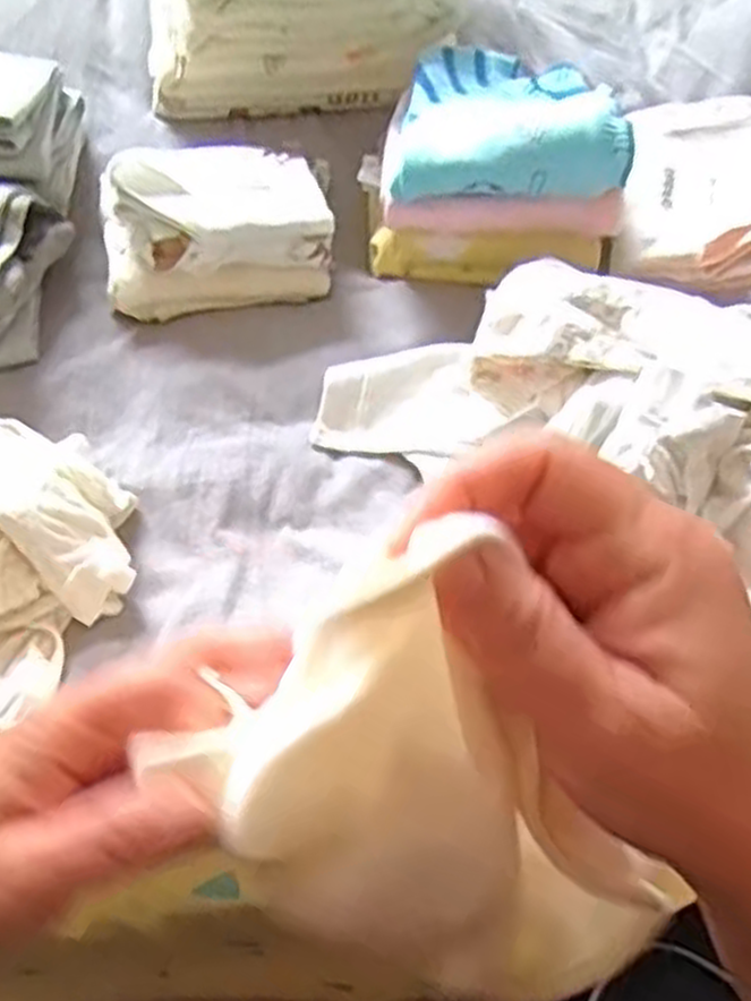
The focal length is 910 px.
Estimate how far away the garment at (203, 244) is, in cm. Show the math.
Endpoints: (103, 232), (335, 232)
True span ≈ 16.0 cm
Span in pixels = 335 - 103 = 232 px
Depth = focal length * true span / span in pixels = 910 * 16.0 / 232 = 62.8 cm
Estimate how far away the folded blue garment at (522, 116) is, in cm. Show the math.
Endpoints: (391, 145), (633, 136)
True span ≈ 16.2 cm
Span in pixels = sqrt((633 - 391)^2 + (145 - 136)^2) = 242 px
Depth = focal length * true span / span in pixels = 910 * 16.2 / 242 = 60.9 cm
